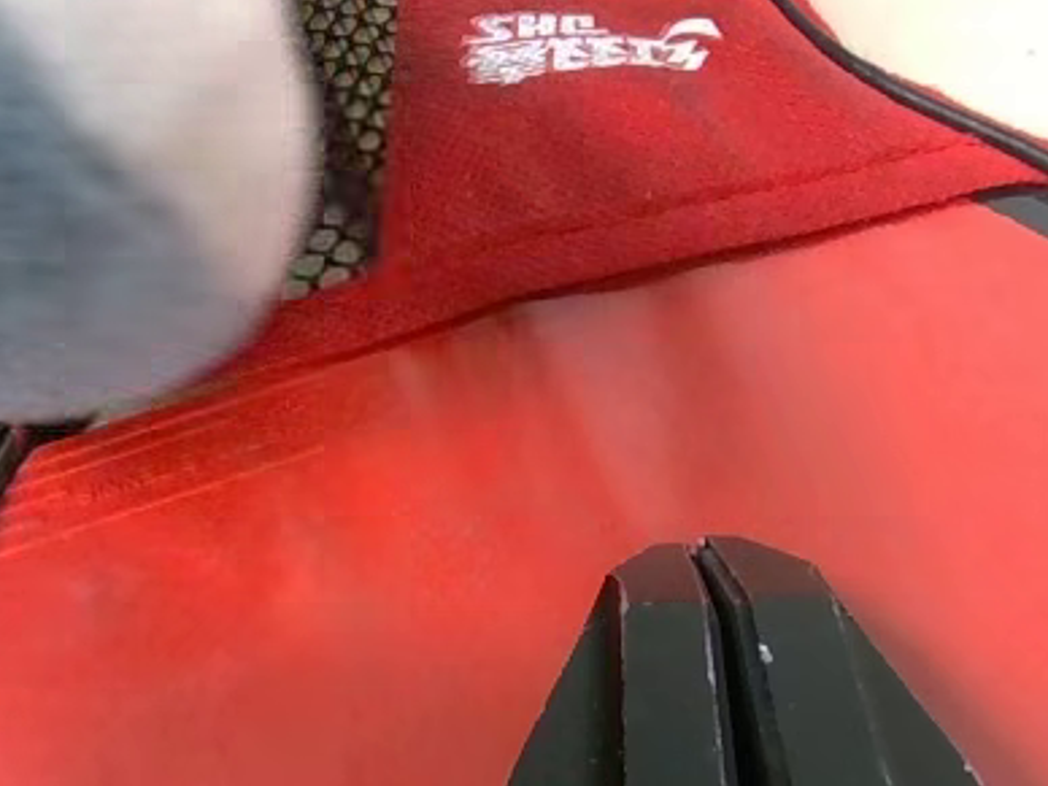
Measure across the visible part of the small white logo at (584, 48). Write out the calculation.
Actual size ~ 3.1 cm
Edges: (463, 48), (709, 48)
Size in the image = 709 - 463 = 246 px
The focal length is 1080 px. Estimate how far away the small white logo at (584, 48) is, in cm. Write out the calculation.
Distance = focal length * actual size / size in the image = 1080 * 3.1 / 246 = 13.6 cm
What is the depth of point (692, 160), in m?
0.127
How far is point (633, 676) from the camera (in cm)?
7.2
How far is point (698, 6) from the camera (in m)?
0.142
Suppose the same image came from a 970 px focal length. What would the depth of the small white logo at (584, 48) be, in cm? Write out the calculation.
Distance = focal length * actual size / size in the image = 970 * 3.1 / 246 = 12.2 cm
